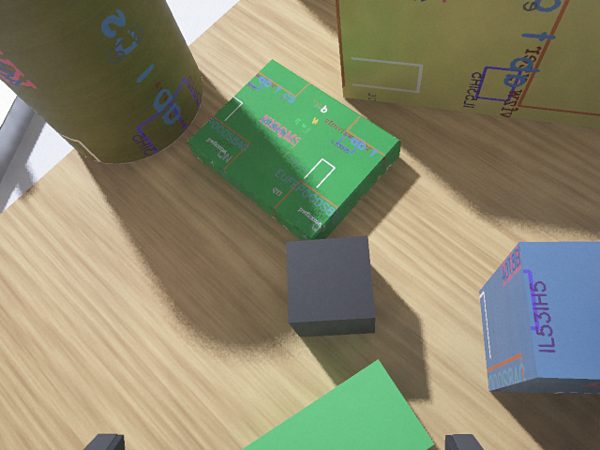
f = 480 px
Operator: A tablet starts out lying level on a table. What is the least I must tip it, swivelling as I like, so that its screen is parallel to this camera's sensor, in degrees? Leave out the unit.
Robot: 24
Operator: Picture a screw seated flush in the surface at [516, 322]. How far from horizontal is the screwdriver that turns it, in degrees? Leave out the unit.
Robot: 0
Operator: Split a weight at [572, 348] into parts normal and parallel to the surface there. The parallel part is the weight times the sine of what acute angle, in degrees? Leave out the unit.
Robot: 0
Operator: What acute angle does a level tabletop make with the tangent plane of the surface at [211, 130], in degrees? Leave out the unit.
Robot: 0
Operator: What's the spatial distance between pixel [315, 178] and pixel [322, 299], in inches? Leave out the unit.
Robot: 2
